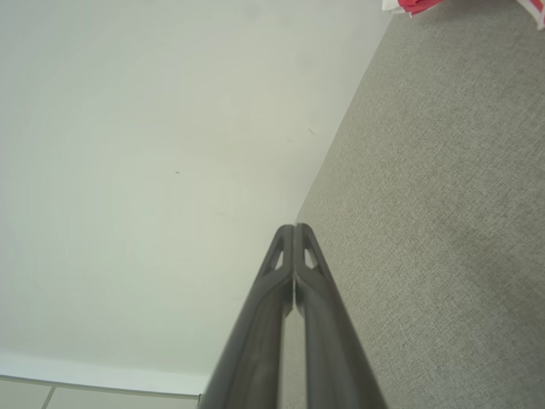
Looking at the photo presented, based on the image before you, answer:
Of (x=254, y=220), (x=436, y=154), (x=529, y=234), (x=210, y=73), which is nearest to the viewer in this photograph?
(x=529, y=234)

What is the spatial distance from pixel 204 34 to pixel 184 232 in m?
0.417

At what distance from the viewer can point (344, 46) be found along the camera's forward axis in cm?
51.4

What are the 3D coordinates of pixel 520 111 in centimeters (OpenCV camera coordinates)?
(14.8, -5.7, 15.3)

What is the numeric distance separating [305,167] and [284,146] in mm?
65

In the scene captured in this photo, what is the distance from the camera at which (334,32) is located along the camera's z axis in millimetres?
506

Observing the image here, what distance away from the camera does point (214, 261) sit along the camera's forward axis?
74.4 centimetres

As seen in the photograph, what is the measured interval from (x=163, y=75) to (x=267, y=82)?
0.602ft

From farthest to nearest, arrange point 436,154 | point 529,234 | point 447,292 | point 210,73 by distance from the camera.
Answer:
point 210,73 → point 436,154 → point 447,292 → point 529,234

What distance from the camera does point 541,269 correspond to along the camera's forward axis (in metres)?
0.118

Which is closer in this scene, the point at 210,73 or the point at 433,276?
the point at 433,276

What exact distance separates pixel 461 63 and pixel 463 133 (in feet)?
0.240

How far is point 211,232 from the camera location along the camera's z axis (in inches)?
27.71

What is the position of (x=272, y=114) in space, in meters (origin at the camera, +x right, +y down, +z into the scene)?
(0.001, -0.179, 0.576)

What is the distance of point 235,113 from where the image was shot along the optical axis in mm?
578

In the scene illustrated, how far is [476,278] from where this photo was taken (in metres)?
0.149

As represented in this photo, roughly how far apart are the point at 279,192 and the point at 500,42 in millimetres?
497

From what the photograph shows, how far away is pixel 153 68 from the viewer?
20.50 inches

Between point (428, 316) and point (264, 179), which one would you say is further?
point (264, 179)

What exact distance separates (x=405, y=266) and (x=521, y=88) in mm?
141

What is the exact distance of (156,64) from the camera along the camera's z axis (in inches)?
20.42

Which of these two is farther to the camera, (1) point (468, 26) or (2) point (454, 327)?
(1) point (468, 26)

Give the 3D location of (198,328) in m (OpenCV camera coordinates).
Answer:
(-0.224, 0.378, 0.855)
